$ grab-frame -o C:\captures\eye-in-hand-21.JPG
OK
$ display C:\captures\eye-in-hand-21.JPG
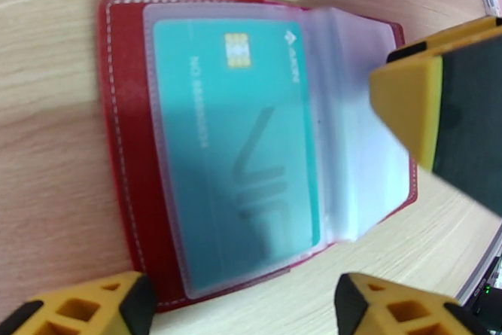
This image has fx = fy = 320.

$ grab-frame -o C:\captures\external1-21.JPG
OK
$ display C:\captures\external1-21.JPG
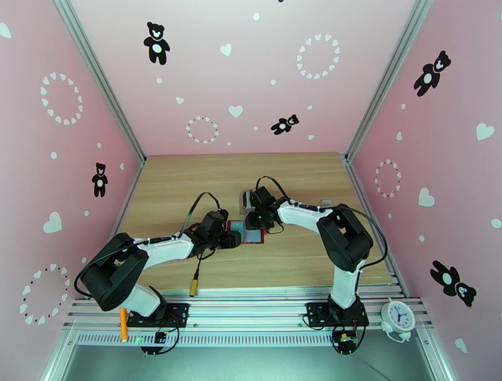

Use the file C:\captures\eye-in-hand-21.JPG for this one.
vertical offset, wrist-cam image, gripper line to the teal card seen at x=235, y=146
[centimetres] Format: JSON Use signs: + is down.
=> {"down_cm": -3.5}
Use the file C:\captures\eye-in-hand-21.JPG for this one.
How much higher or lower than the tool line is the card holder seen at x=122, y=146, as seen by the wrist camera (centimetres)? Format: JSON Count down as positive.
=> {"down_cm": -4.1}
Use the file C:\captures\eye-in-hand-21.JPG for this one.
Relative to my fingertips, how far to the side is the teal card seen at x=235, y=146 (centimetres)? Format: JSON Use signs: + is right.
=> {"right_cm": -0.3}
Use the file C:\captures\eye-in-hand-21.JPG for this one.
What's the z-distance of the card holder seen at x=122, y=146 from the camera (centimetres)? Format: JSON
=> {"value_cm": 8.6}
